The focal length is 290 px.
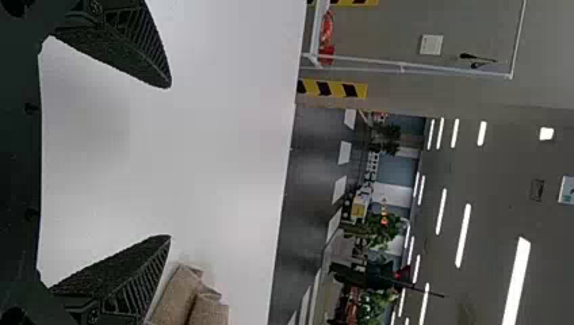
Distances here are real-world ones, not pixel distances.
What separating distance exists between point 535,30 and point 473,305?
4.560 meters

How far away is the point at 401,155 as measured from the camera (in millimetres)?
13597

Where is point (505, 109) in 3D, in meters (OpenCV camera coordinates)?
(1.394, -0.334, 1.853)

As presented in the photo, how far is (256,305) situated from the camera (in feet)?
1.834

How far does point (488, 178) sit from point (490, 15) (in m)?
4.100

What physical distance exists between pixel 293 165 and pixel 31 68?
3354mm

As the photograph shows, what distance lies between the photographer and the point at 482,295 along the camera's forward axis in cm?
440.7

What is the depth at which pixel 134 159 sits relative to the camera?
23.5 cm

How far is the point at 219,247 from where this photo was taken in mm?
390

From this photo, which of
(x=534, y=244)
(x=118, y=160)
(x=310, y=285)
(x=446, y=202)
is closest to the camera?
(x=118, y=160)

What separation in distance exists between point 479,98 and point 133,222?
2.097m

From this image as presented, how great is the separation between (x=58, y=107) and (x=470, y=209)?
261.30 inches

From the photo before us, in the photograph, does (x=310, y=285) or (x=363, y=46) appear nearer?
(x=363, y=46)

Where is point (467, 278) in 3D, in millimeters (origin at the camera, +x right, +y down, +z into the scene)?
(3213, 2084, 5171)

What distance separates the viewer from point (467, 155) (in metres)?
6.495

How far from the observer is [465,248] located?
5613 mm

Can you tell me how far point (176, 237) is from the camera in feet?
0.987

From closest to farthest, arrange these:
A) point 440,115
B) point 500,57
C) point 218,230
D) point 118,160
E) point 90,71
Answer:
point 90,71 → point 118,160 → point 218,230 → point 500,57 → point 440,115

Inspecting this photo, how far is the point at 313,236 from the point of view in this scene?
5.237 metres

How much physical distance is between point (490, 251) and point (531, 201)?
128.8 cm

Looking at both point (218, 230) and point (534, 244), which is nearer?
point (218, 230)

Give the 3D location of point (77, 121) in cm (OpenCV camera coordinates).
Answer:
(-13.5, -2.6, 18.7)

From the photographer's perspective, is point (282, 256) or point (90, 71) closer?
point (90, 71)
